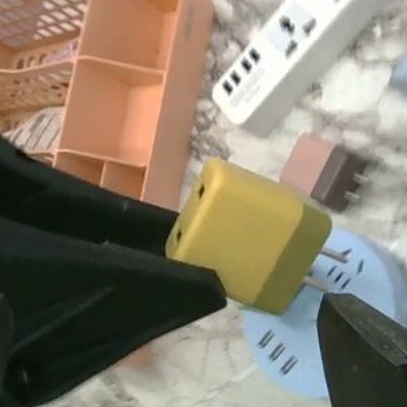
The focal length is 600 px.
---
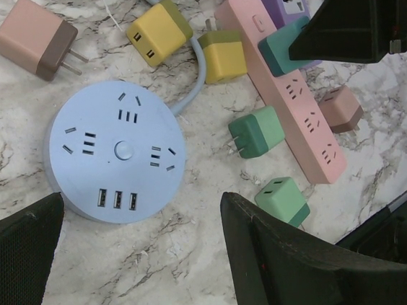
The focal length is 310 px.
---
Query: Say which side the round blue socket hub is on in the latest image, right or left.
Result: left
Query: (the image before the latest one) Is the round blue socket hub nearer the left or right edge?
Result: right
